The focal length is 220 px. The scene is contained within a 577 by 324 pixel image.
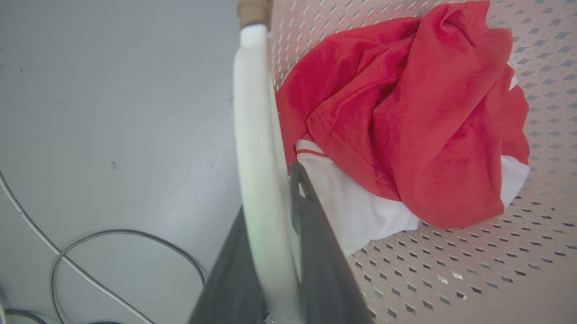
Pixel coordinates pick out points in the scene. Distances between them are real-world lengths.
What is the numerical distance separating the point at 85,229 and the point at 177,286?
0.670ft

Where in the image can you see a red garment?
(428,112)

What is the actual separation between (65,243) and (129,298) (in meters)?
0.162

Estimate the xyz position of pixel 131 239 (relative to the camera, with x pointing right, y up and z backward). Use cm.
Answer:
(-29.1, -15.8, -40.6)

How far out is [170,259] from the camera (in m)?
0.415

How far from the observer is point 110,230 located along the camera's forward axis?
405 millimetres

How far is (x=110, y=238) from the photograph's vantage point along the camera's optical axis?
40.3 cm

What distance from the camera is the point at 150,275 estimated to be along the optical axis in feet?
1.368

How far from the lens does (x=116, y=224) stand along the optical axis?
1.321ft

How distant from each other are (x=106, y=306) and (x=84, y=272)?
0.080m

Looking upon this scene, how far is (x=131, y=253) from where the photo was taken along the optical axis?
0.409 m

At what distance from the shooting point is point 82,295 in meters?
0.411

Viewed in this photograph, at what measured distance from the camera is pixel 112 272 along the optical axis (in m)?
0.412

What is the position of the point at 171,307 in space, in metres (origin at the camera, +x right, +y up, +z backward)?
(-0.231, -0.304, -0.429)

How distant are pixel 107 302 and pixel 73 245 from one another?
0.130 m

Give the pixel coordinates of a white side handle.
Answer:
(252, 112)
